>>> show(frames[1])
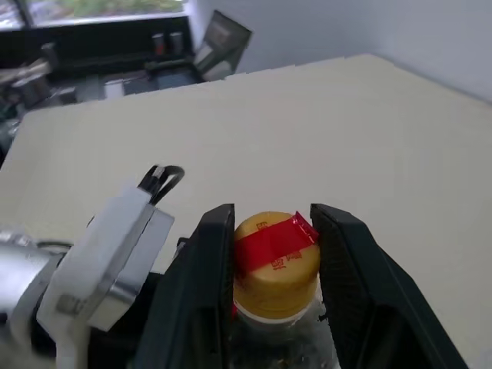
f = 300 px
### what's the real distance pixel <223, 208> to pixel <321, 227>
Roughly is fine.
The direct distance between pixel <223, 208> and pixel <321, 227> works out to 0.03 m.

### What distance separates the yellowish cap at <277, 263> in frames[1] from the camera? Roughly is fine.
Along the camera's viewing axis, the yellowish cap at <277, 263> in frames[1] is 0.08 m out.

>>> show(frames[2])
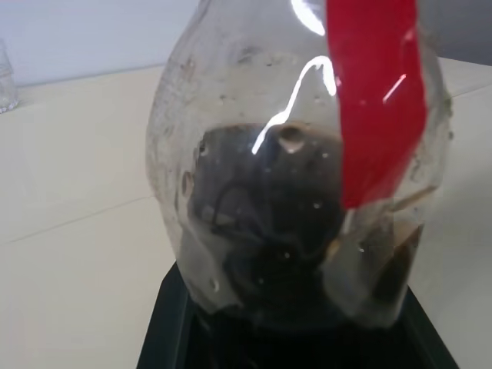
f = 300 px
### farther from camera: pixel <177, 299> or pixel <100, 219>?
In terms of distance to the camera, between pixel <177, 299> and pixel <100, 219> the larger belongs to pixel <100, 219>.

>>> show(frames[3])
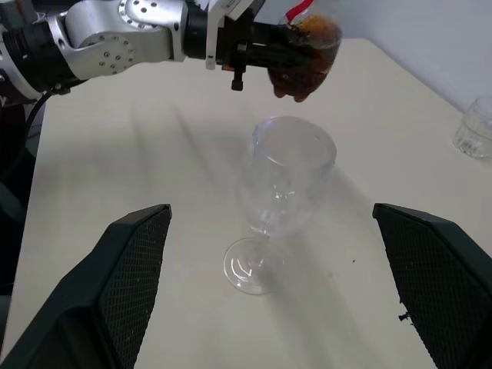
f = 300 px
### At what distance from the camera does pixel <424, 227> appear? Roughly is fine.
Measured from the camera, pixel <424, 227> is 0.08 m away.

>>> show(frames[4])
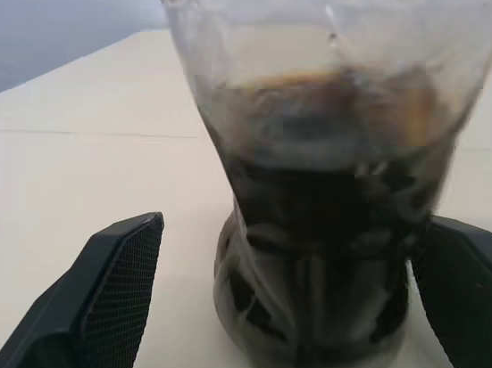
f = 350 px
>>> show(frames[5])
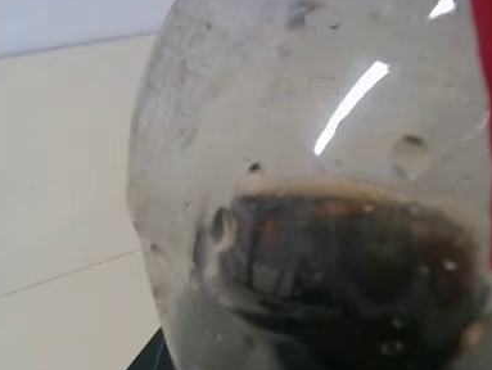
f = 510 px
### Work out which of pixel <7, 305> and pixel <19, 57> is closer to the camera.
Of pixel <7, 305> and pixel <19, 57>, the shallower in depth is pixel <7, 305>.

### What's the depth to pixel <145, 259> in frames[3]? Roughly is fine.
As far as I can tell, pixel <145, 259> in frames[3] is 0.08 m from the camera.

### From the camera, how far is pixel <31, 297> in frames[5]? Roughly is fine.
The estimated depth of pixel <31, 297> in frames[5] from the camera is 0.21 m.

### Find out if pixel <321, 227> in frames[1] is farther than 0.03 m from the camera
yes

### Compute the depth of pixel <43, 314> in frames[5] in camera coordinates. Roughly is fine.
The distance from the camera to pixel <43, 314> in frames[5] is 0.20 m.

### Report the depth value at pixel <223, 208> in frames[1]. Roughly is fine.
Pixel <223, 208> in frames[1] is at a depth of 0.09 m.

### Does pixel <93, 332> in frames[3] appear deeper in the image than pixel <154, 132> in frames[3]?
no

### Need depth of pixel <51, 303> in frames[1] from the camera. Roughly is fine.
The z-distance from the camera to pixel <51, 303> in frames[1] is 0.10 m.

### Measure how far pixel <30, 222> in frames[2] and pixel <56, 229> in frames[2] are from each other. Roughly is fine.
Measured point to point, pixel <30, 222> in frames[2] and pixel <56, 229> in frames[2] are 0.02 m apart.

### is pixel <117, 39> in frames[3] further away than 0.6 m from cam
no

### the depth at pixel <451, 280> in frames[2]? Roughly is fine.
Looking through the camera, pixel <451, 280> in frames[2] is about 0.16 m away.

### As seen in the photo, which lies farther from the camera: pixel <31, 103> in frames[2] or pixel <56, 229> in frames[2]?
Between pixel <31, 103> in frames[2] and pixel <56, 229> in frames[2], the greater distance from the camera belongs to pixel <31, 103> in frames[2].

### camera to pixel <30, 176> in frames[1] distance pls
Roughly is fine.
The range from the camera to pixel <30, 176> in frames[1] is 0.40 m.

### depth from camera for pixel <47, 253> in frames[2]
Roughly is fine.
As far as I can tell, pixel <47, 253> in frames[2] is 0.18 m from the camera.

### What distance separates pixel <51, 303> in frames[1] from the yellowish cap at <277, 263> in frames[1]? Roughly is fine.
The straight-line distance between pixel <51, 303> in frames[1] and the yellowish cap at <277, 263> in frames[1] is 0.08 m.

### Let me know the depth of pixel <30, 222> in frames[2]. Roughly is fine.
The estimated depth of pixel <30, 222> in frames[2] from the camera is 0.20 m.

